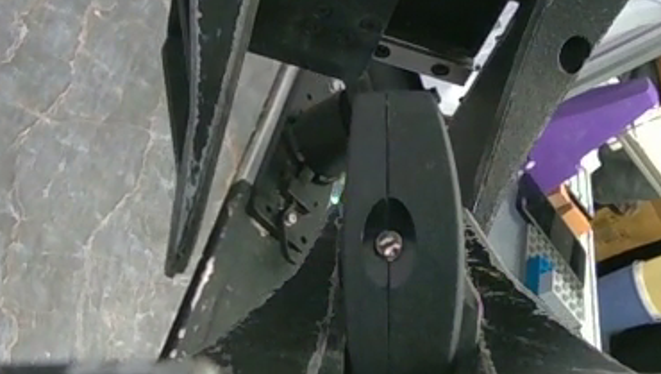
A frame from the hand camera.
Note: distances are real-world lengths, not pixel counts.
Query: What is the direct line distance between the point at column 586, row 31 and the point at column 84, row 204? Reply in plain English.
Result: Going straight from the point at column 586, row 31 to the point at column 84, row 204 covers 38.1 cm.
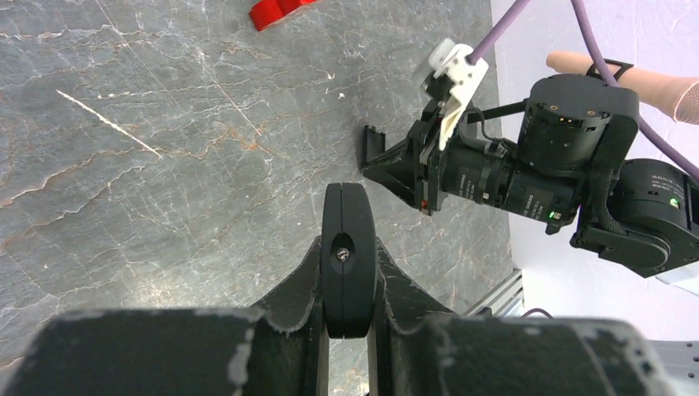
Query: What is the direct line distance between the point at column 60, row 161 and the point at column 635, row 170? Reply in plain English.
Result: Going straight from the point at column 60, row 161 to the point at column 635, row 170 covers 41.0 cm.
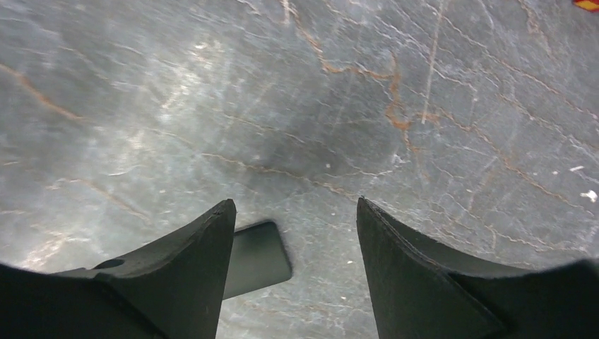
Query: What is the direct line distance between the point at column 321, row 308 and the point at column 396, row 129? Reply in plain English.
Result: Going straight from the point at column 321, row 308 to the point at column 396, row 129 covers 12.1 cm.
